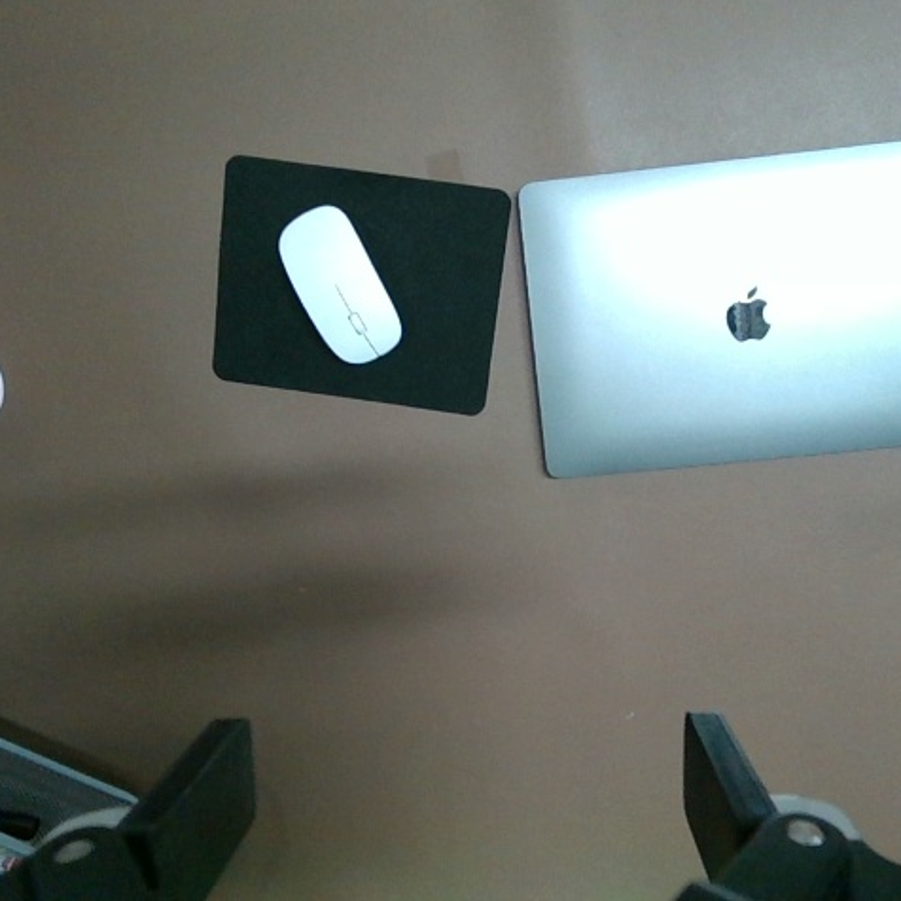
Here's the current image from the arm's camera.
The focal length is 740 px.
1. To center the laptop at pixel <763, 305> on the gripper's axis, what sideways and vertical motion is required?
right by 183 millimeters, then up by 136 millimeters
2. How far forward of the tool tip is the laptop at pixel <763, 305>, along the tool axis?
368 millimeters
